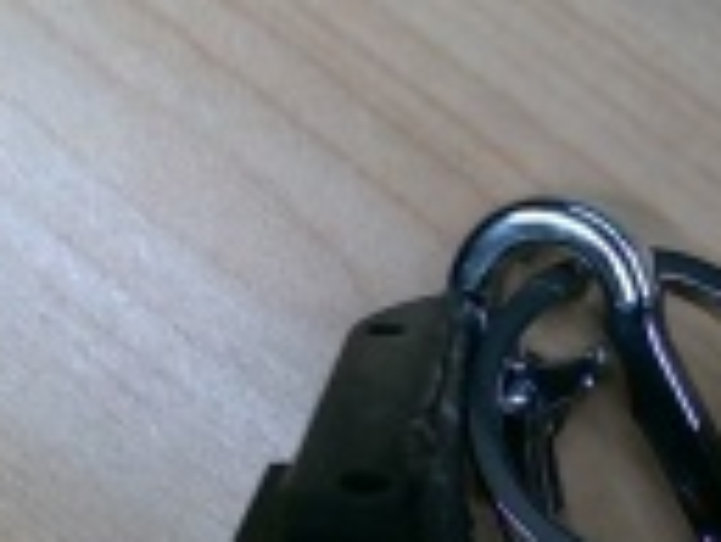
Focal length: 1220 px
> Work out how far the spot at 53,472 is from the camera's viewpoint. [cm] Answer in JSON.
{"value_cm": 12.0}
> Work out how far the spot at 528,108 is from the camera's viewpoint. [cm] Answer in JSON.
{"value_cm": 10.8}
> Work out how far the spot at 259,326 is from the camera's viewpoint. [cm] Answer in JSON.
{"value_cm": 11.4}
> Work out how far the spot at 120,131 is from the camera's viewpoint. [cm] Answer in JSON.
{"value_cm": 11.6}
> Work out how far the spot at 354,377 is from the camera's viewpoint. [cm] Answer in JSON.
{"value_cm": 8.4}
